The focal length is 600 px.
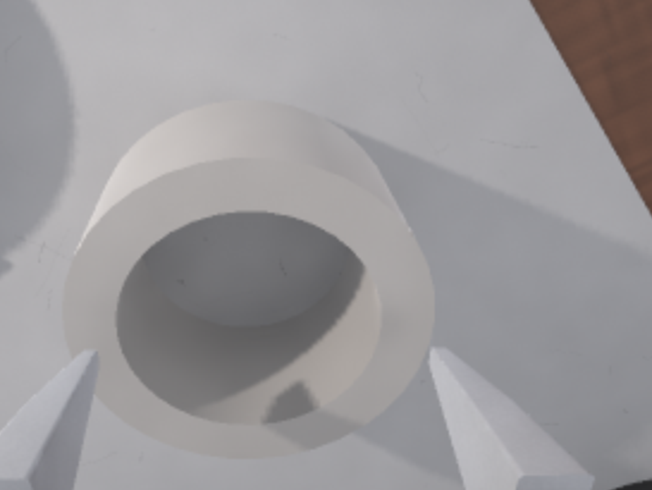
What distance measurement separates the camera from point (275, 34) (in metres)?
0.176

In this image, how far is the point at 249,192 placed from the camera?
5.91 inches

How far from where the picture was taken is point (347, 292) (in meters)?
0.215

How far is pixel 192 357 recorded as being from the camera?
208 mm

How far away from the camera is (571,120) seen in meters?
0.206

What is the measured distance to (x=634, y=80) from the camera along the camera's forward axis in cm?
20.3
